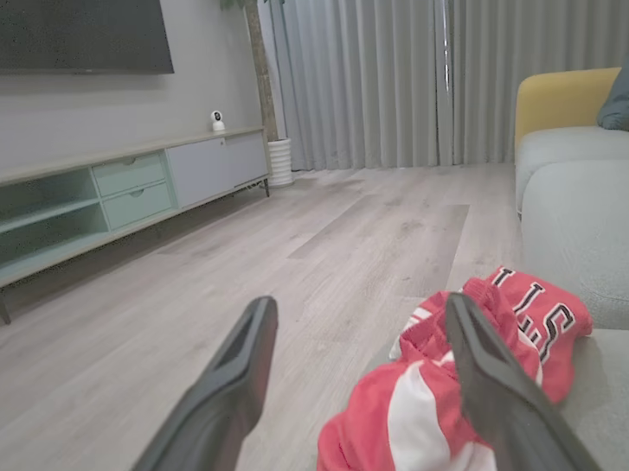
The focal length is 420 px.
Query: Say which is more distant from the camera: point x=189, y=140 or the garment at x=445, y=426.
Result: point x=189, y=140
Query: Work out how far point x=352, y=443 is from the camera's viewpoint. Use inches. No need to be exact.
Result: 11
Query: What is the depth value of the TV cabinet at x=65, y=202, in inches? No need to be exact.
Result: 78
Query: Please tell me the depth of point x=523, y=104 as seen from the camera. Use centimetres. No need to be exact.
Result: 264
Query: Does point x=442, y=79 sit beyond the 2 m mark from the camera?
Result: yep
